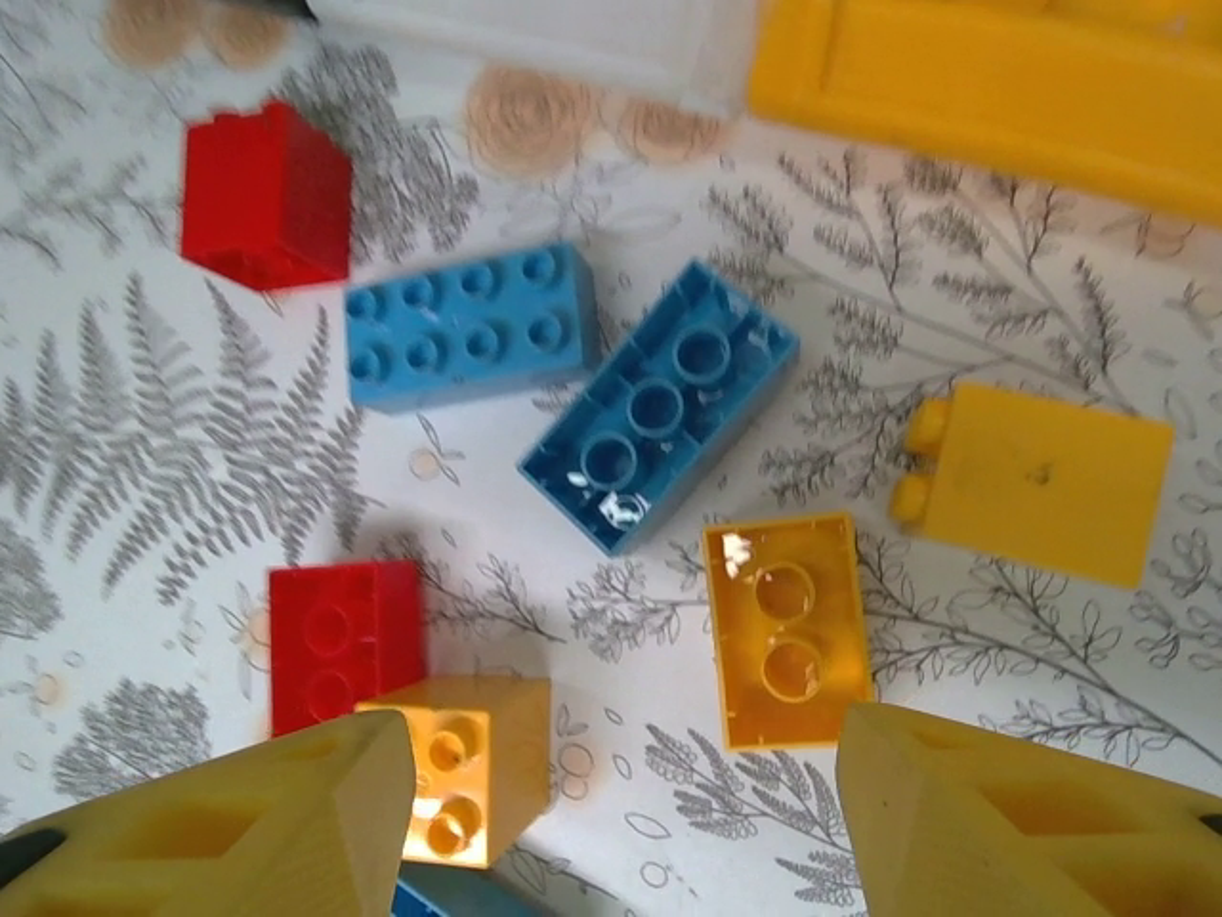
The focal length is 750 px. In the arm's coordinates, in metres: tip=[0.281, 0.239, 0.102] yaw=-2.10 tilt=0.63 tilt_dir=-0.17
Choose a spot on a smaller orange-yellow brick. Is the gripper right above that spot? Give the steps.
Smaller orange-yellow brick: at (459, 763)
Going straight down, the gripper lands at: (703, 671)
Gap right in the picture ≈ -0.049 m
Gap up in the picture ≈ -0.018 m
Picture right, in the arm's axes = (cos(yaw), sin(yaw)) = (cos(-2.10), sin(-2.10)) = (-0.505, -0.863)
Picture up, in the arm's axes = (-sin(yaw), cos(yaw)) = (0.863, -0.505)
Move = gap right × picture right + gap up × picture up = -0.049 × (-0.505, -0.863) + (-0.018) × (0.863, -0.505) = (0.009, 0.051) m
Target = tip + move = (0.281, 0.239) + (0.009, 0.051) = (0.290, 0.290) m
Distance to move = √(0.009² + 0.051²) = 0.052 m
Lined up (within 0.02 m)? 0.052 ≥ 0.02, so no
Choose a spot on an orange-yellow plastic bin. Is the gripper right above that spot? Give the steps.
Orange-yellow plastic bin: at (955, 77)
Going straight down, the gripper lands at: (703, 671)
Gap right in the picture ≈ 0.056 m
Gap up in the picture ≈ 0.115 m
Picture right, in the arm's axes = (cos(yaw), sin(yaw)) = (cos(-2.10), sin(-2.10)) = (-0.505, -0.863)
Picture up, in the arm's axes = (-sin(yaw), cos(yaw)) = (0.863, -0.505)
Move = gap right × picture right + gap up × picture up = 0.056 × (-0.505, -0.863) + 0.115 × (0.863, -0.505) = (0.071, -0.106) m
Target = tip + move = (0.281, 0.239) + (0.071, -0.106) = (0.352, 0.133) m
Distance to move = √(0.071² + (-0.106)²) = 0.128 m
Lined up (within 0.02 m)? 0.128 ≥ 0.02, so no
